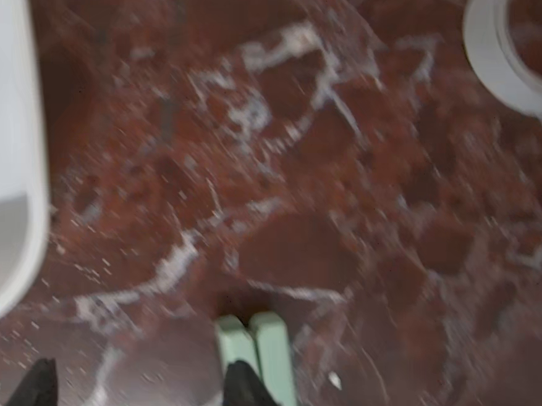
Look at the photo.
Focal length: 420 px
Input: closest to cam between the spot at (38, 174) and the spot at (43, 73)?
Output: The spot at (38, 174).
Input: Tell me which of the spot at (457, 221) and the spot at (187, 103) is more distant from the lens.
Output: The spot at (457, 221).
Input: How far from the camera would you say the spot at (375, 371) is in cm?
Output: 30.0 cm.
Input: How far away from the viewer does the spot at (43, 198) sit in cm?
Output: 17.6 cm.
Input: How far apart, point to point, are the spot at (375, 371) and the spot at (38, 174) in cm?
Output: 23.0 cm.
